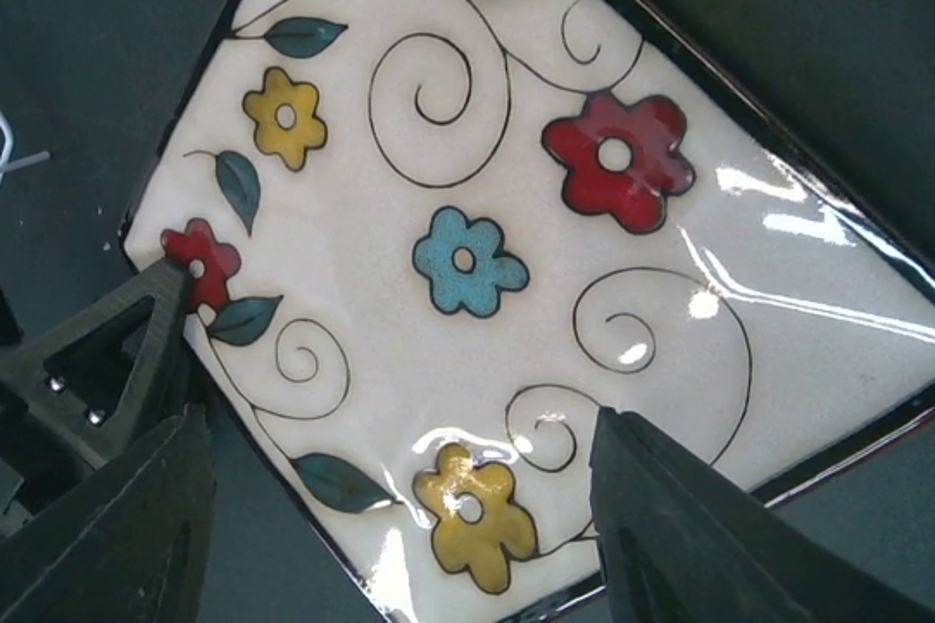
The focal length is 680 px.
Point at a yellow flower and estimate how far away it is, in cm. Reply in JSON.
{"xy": [471, 542], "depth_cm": 22.3}
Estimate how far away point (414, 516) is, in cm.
23.6
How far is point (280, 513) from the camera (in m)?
0.299
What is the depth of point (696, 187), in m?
0.162
